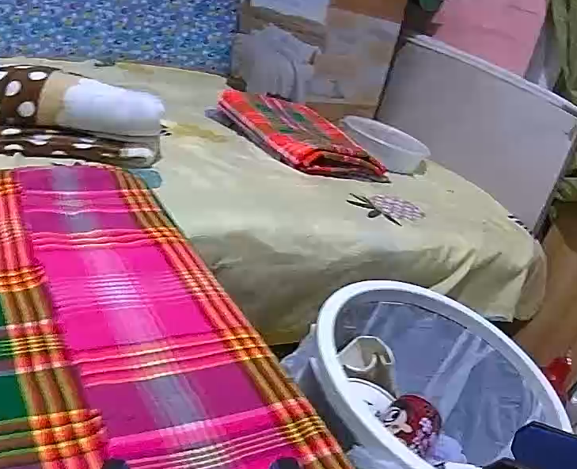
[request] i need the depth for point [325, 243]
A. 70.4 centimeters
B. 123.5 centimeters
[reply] A. 70.4 centimeters
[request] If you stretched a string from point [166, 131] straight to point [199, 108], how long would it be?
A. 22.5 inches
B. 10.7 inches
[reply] B. 10.7 inches
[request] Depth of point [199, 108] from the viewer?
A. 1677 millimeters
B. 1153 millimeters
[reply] B. 1153 millimeters
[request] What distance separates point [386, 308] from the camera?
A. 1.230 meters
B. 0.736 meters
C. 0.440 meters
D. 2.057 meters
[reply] C. 0.440 meters
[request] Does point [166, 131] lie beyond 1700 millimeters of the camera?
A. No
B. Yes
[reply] A. No
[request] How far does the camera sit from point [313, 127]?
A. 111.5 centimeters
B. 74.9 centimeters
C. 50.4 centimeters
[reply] A. 111.5 centimeters
